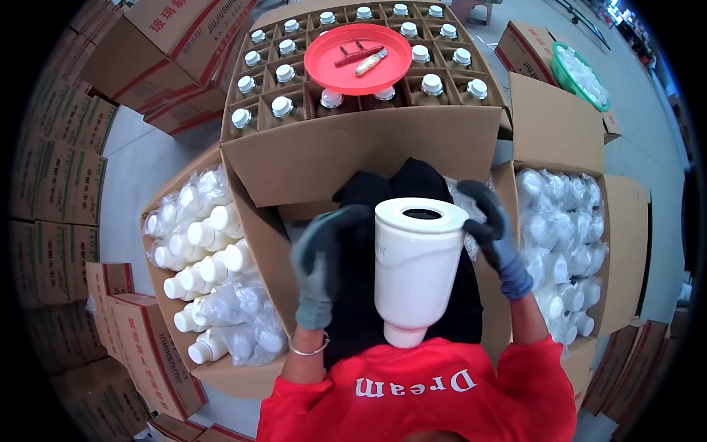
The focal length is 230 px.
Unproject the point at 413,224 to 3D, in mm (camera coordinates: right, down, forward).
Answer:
(72, 6, 271)

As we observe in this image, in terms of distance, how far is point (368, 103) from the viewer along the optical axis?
489mm

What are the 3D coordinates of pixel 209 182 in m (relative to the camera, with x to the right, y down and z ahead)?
(-0.442, -0.112, 0.580)

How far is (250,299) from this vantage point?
552 mm

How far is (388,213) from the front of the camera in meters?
0.294

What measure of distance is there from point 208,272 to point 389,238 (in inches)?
24.37

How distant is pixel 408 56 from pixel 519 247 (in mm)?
562

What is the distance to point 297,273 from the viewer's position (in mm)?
255

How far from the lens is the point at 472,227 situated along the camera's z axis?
244mm

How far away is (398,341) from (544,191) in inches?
23.98

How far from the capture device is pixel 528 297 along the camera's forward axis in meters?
0.250

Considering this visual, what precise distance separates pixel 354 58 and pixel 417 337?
1.915ft

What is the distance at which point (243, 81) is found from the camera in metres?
0.460

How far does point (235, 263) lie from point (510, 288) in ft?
2.177

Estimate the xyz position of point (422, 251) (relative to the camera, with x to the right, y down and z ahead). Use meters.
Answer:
(0.083, 0.038, 0.265)

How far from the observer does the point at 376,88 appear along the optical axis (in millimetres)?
412

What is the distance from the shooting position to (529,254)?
0.497 metres
